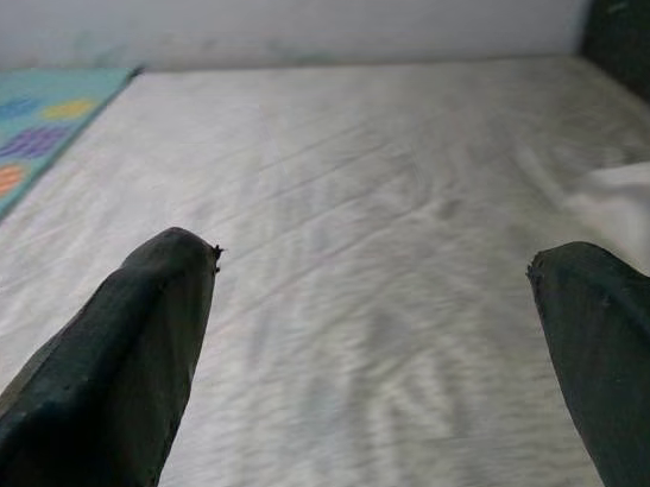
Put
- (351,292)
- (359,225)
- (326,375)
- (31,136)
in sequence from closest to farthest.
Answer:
(326,375) → (351,292) → (359,225) → (31,136)

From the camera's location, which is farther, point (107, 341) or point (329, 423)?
point (329, 423)

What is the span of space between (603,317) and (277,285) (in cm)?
60.5

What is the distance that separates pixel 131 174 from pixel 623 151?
94.4 centimetres

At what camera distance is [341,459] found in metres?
0.475

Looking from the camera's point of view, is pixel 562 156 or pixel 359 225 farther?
pixel 562 156

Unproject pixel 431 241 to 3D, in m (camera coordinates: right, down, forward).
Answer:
(0.162, -0.003, 0.732)

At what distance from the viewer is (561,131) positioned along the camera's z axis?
3.234 feet

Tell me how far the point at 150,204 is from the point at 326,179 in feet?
1.019

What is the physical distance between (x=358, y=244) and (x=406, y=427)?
0.302 meters

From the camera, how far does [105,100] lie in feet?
3.998

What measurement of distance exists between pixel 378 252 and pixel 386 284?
0.068m

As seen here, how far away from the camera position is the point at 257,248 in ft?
2.412

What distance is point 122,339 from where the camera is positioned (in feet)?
0.210

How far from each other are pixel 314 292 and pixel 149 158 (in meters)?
0.521

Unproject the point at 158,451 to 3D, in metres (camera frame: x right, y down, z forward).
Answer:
(-0.026, 0.033, 0.078)

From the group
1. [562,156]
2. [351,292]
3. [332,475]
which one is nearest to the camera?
[332,475]

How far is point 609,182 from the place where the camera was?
2.268ft

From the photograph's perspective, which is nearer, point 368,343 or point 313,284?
point 368,343

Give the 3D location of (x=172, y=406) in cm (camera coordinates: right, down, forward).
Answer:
(-2.6, 2.8, 8.3)

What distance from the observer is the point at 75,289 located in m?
0.689

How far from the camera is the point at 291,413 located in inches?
20.31

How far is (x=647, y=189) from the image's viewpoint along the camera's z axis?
627 millimetres
